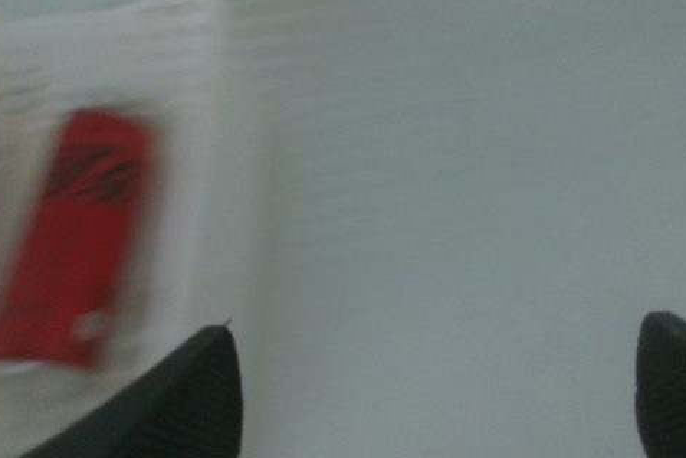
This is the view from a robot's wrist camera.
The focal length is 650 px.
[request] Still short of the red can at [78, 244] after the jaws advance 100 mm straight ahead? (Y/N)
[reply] Y
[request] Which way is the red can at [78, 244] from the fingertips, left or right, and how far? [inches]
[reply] Left: 7.3 in
